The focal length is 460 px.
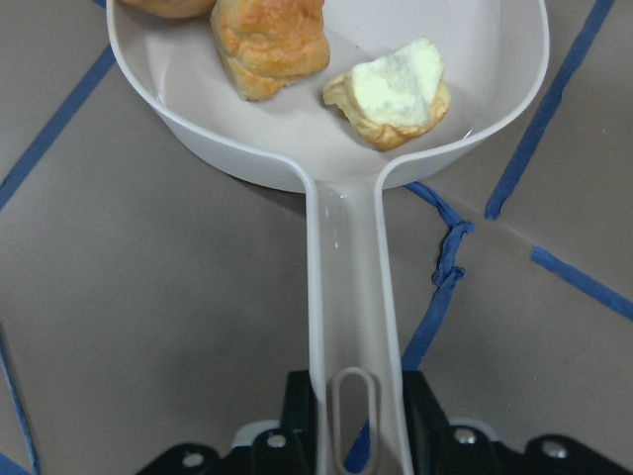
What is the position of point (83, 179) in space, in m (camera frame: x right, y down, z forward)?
(-0.133, -0.034, 0.259)

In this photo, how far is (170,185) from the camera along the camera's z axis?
26.0 cm

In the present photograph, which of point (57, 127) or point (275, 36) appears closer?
point (275, 36)

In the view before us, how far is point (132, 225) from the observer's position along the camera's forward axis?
25.5 centimetres

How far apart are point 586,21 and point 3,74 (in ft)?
1.184

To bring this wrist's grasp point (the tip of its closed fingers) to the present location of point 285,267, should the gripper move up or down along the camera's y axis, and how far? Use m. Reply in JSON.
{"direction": "up", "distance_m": 0.042}

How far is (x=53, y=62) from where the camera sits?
0.272 meters

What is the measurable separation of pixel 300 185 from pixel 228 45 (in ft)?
0.271

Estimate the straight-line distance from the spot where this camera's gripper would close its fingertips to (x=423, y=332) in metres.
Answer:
0.099

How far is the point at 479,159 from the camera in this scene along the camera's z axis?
0.270 m

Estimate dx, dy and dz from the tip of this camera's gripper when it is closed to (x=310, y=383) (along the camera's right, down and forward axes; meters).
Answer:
(-0.015, -0.014, -0.022)

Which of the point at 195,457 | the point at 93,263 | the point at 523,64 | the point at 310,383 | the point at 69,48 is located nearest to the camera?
the point at 195,457

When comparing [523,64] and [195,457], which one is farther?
[523,64]

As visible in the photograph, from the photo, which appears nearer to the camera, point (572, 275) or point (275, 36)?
point (275, 36)

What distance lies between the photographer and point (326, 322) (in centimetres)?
15.3

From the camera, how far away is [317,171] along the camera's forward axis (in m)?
0.250

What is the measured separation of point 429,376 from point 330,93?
0.161m

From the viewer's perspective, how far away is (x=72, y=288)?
0.247 meters

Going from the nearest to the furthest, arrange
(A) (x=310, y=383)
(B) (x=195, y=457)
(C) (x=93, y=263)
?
(B) (x=195, y=457) → (A) (x=310, y=383) → (C) (x=93, y=263)

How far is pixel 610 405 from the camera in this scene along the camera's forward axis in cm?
24.4

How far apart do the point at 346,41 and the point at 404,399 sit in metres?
0.216

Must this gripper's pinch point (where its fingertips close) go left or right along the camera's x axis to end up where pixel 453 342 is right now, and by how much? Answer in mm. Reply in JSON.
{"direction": "right", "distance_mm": 60}

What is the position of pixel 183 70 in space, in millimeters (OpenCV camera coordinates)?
(-72, -89, 243)

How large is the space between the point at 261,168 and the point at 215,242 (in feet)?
0.234

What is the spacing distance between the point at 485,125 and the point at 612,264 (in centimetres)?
11.3

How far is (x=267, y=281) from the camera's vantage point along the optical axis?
0.252 meters

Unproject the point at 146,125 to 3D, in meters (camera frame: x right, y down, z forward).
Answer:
(-0.100, -0.066, 0.267)
